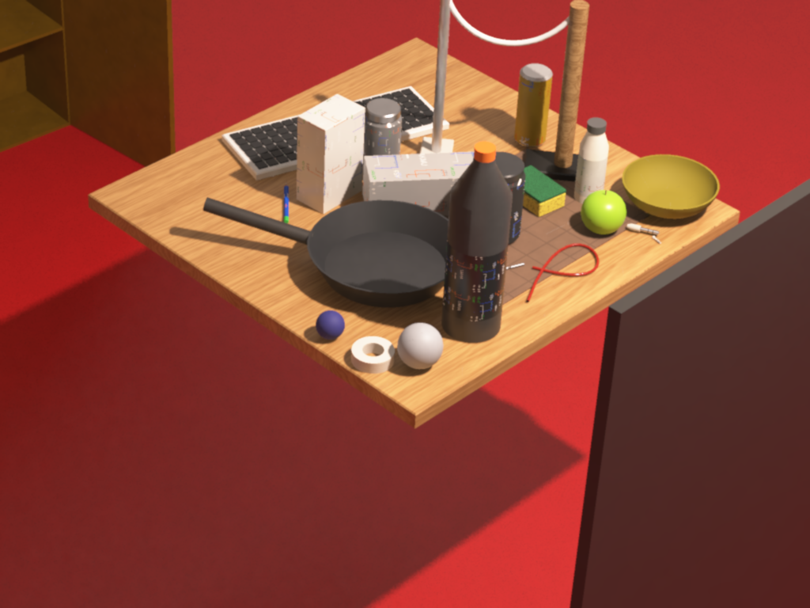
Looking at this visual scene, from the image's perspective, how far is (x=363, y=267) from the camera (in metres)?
3.195

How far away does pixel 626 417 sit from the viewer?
2.662m

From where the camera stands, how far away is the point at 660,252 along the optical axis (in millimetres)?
3271

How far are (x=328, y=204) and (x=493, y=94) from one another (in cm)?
45.8

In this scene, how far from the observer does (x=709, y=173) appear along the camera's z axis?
3377 mm

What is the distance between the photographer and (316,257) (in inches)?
124.75

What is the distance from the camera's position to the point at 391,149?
10.971 ft

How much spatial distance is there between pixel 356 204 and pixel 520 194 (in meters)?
0.256

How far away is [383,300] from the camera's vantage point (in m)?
3.101

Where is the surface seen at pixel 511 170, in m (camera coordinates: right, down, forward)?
(0.162, -0.202, 3.192)

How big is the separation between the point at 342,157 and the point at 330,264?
19.1cm

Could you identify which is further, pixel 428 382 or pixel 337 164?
pixel 337 164

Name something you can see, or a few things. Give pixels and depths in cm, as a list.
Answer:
- can (533, 105): 343.4 cm
- ball (330, 324): 303.2 cm

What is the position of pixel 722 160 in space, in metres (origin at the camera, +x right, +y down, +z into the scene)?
(0.743, -0.336, 4.919)

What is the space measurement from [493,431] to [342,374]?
112.7 centimetres

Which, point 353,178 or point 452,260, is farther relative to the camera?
point 353,178

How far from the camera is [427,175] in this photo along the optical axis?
327.9 cm
